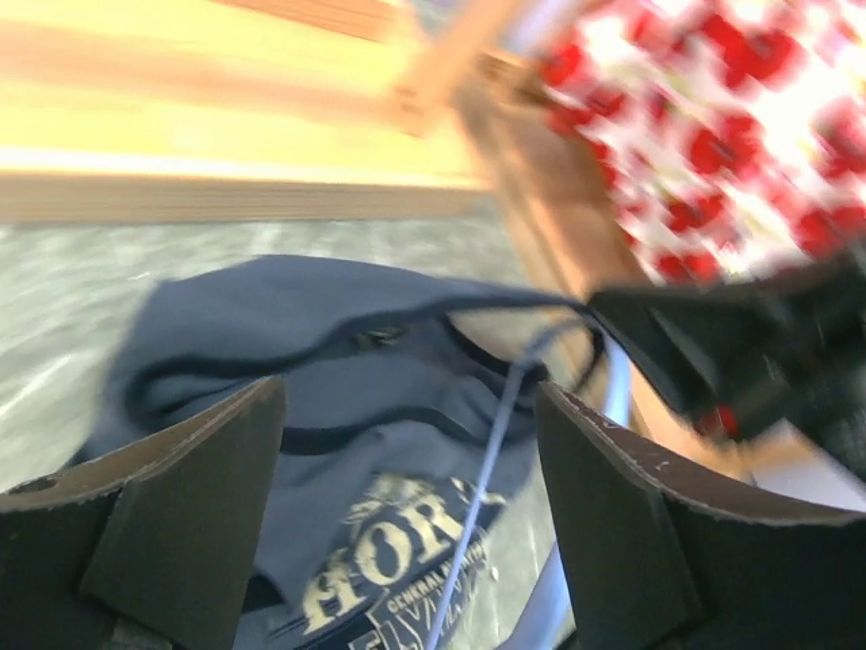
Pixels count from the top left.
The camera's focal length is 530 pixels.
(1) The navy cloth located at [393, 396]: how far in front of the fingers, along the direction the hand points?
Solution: 10.2 centimeters
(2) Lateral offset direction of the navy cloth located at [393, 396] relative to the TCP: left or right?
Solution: Left
